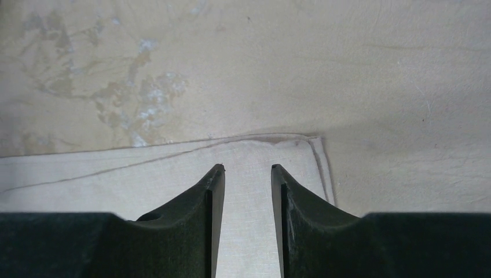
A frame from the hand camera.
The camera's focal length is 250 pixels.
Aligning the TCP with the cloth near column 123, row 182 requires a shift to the left.
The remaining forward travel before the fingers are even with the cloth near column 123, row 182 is 6.1cm.
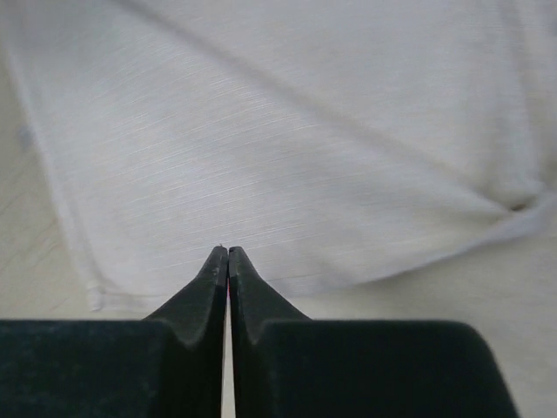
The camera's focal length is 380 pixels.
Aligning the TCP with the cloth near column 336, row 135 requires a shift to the right.
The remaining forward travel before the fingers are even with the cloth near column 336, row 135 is 6.5cm.
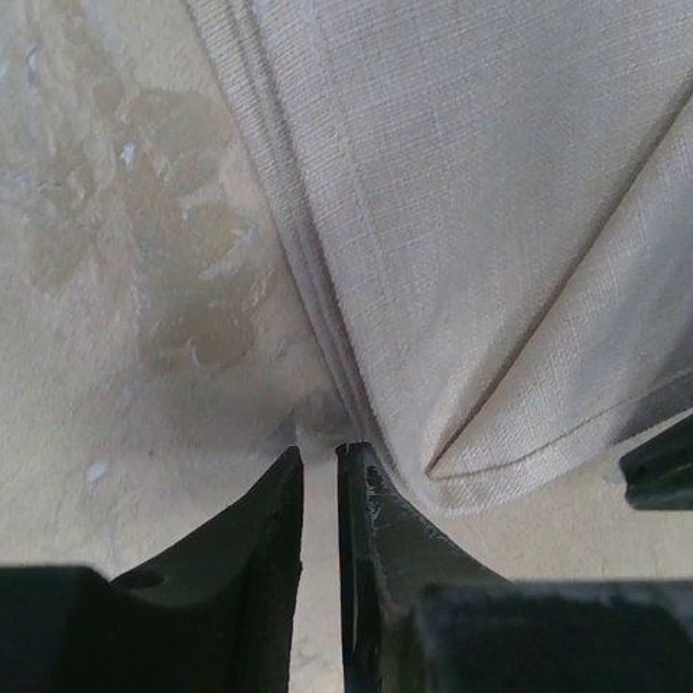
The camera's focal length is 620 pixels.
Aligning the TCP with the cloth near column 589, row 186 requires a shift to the right.
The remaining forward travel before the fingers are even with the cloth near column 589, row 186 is 3.5cm.
